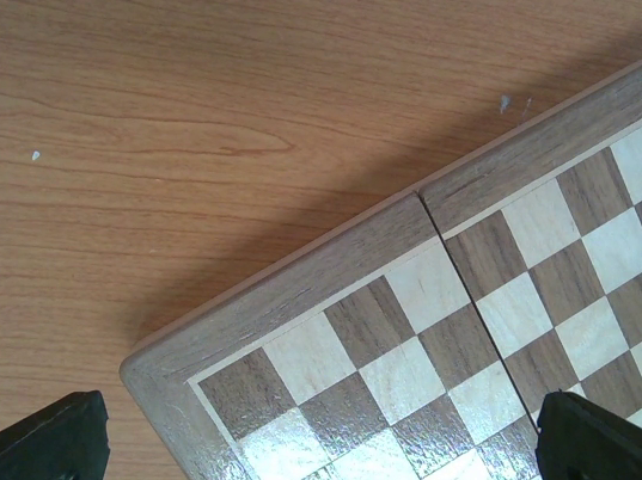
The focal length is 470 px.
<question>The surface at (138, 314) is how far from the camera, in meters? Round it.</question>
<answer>It's roughly 0.21 meters from the lens.</answer>
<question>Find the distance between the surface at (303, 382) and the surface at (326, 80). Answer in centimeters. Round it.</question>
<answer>approx 13 centimeters</answer>
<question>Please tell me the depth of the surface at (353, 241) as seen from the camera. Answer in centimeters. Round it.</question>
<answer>Looks like 19 centimeters.</answer>
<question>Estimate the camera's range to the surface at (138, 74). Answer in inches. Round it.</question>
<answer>It's roughly 8 inches from the lens.</answer>
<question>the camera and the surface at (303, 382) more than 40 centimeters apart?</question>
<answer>No</answer>
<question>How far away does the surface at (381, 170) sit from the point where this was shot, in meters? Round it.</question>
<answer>The surface at (381, 170) sits about 0.22 meters away.</answer>
